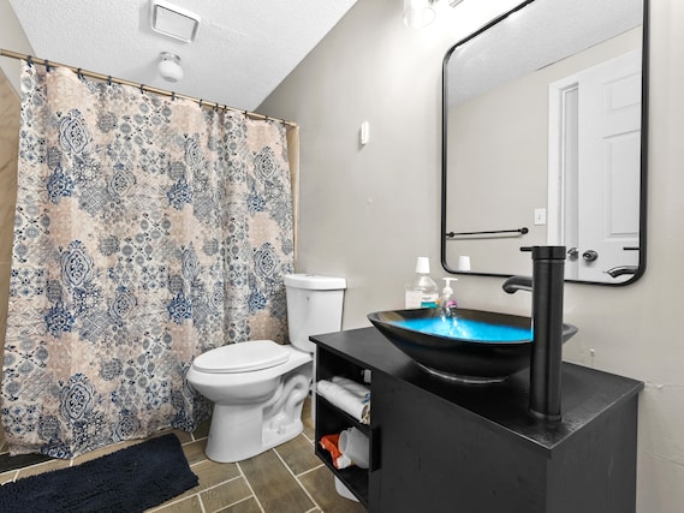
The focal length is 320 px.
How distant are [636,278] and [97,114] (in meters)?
2.23

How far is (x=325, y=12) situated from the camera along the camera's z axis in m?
1.69

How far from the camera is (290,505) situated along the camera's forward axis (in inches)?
49.3

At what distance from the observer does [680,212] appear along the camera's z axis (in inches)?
28.6

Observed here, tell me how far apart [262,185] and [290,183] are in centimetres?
22

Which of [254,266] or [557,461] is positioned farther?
[254,266]

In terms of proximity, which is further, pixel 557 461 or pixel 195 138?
pixel 195 138

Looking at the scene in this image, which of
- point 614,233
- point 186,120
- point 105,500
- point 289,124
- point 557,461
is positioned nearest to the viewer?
point 557,461

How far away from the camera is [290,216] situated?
7.03 feet

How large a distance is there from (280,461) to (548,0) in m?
1.99

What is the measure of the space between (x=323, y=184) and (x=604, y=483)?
5.44ft

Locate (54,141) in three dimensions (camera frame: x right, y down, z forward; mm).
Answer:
(-1358, -544, 1443)

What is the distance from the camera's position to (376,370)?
85cm

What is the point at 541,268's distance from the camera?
58cm

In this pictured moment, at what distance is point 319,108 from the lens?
6.39ft

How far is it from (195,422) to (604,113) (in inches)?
86.2

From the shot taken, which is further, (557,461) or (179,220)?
(179,220)

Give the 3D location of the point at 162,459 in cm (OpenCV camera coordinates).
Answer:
(-86, 97, 149)

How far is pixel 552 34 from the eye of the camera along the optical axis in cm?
93

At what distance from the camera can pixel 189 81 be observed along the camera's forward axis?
2.25m

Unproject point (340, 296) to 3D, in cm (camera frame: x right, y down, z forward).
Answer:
(-1, 21, 173)

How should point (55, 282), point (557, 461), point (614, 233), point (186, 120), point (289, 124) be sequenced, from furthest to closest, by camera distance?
point (289, 124) > point (186, 120) > point (55, 282) > point (614, 233) > point (557, 461)

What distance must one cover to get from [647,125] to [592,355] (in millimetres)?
561
